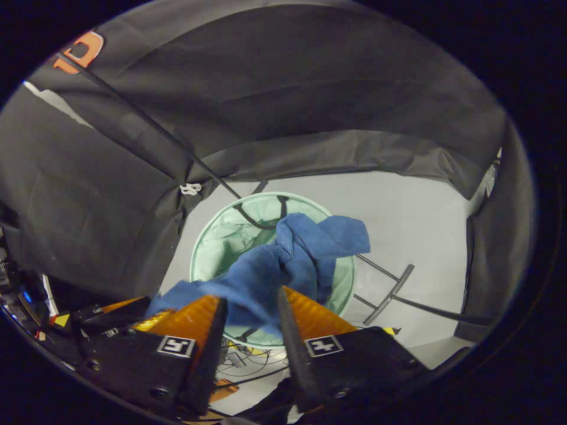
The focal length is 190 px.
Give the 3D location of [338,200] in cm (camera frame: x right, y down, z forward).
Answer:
(23.1, -5.8, 77.5)

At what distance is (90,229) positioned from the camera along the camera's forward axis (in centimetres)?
55.0

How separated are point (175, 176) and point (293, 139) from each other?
0.639 metres

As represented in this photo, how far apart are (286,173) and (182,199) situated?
2.018 ft

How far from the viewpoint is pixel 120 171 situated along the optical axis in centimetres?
62.2

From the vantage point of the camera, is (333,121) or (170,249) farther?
(170,249)

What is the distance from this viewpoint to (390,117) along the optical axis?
53.4 centimetres

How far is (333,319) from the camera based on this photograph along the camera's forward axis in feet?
0.325

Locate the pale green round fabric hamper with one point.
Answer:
(220, 236)

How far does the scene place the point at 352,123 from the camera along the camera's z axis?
2.014 feet

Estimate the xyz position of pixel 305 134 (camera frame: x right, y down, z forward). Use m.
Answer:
(0.102, -0.360, 0.721)

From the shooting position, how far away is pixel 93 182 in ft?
1.682

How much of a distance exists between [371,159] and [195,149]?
80.3 centimetres

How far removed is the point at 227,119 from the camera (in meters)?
0.607

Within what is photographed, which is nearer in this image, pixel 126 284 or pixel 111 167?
pixel 111 167

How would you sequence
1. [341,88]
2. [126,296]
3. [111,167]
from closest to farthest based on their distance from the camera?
[341,88]
[111,167]
[126,296]

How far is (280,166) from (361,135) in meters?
0.408

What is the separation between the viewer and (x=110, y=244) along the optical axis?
0.667 metres
